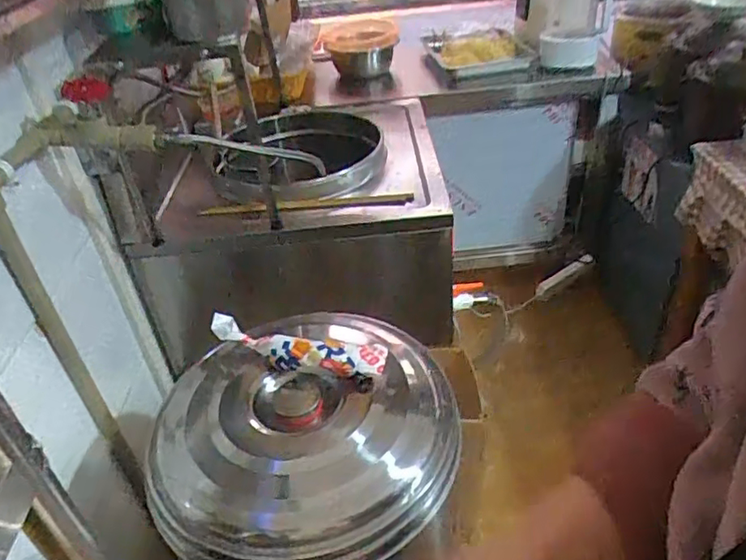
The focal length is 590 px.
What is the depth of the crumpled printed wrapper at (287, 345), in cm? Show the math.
Edges: (211, 330), (385, 366)
Actual size ≈ 24.5 cm
Apparent size = √((385 - 211)² + (366 - 330)²) = 178 px
Distance from the camera = focal length · actual size / apparent size = 590 · 24.5 / 178 = 81.2 cm
